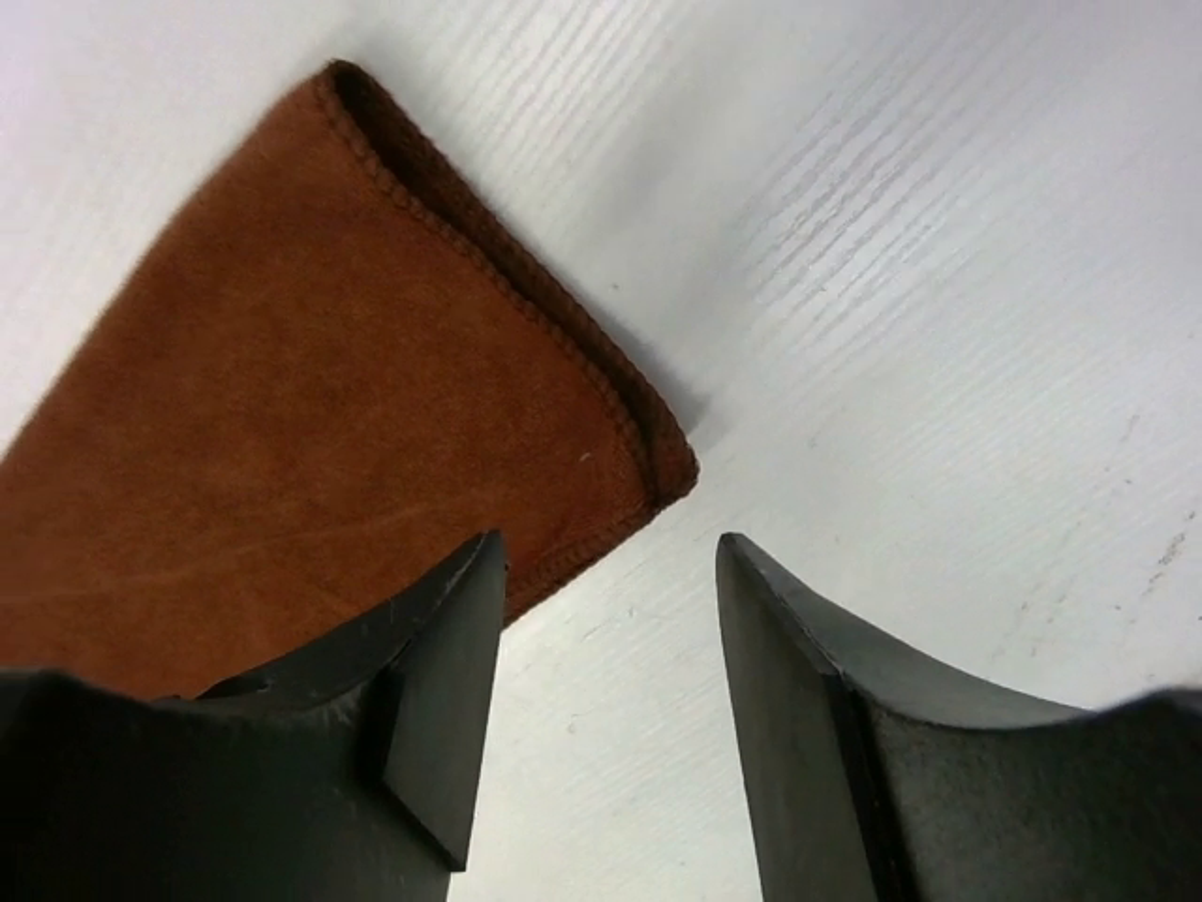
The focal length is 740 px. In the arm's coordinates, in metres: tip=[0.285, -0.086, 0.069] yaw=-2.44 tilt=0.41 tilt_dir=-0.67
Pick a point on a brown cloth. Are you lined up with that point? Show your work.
Brown cloth: at (335, 380)
Where the gripper would land: (630, 433)
Offset right in the image ≈ -0.082 m
Offset up in the image ≈ 0.012 m
Image right, in the arm's axes = (cos(yaw), sin(yaw)) = (cos(-2.44), sin(-2.44)) = (-0.764, -0.645)
Image up, in the arm's axes = (-sin(yaw), cos(yaw)) = (0.645, -0.764)
Move = offset right × image right + offset up × image up = -0.082 × (-0.764, -0.645) + 0.012 × (0.645, -0.764) = (0.070, 0.044) m
Goal = tip + move = (0.285, -0.086) + (0.070, 0.044) = (0.355, -0.042) m
Distance to move = √(0.070² + 0.044²) = 0.083 m
Lined up (within 0.02 m)? 0.083 ≥ 0.02, so no
